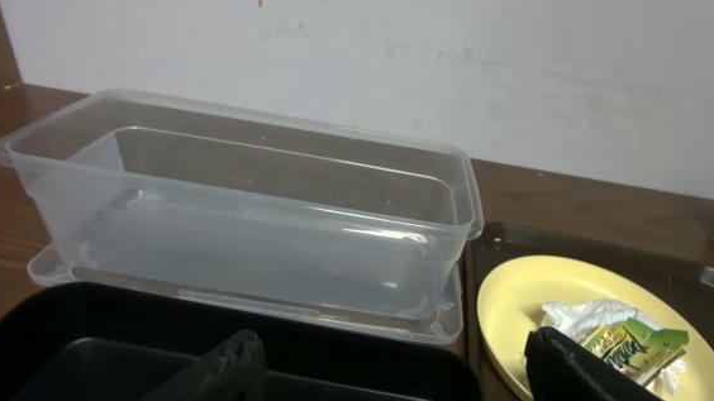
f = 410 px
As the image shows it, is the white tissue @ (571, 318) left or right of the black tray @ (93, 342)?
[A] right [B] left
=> [A] right
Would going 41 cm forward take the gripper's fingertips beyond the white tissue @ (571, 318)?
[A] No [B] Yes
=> [B] Yes
